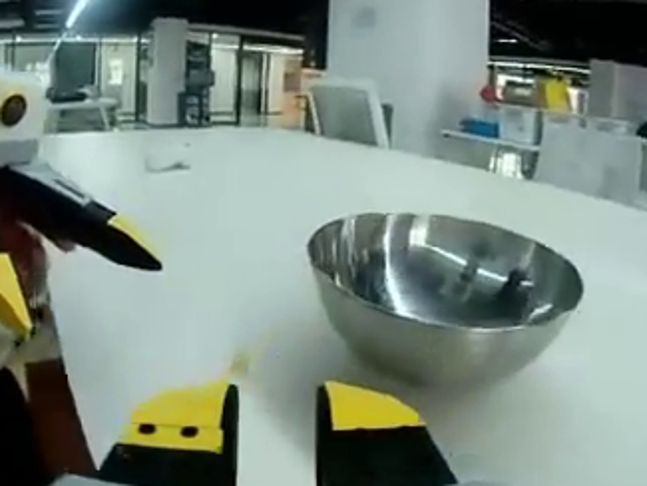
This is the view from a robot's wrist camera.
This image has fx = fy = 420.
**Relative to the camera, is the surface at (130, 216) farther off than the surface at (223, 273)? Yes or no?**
yes

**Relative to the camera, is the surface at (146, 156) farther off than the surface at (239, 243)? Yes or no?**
yes

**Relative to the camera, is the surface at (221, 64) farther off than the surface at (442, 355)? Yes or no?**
yes

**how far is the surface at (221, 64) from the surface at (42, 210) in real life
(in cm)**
643.3cm or so.

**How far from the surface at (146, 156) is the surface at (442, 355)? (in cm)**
Around 100.8cm, point to point.

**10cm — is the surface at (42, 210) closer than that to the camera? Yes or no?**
no

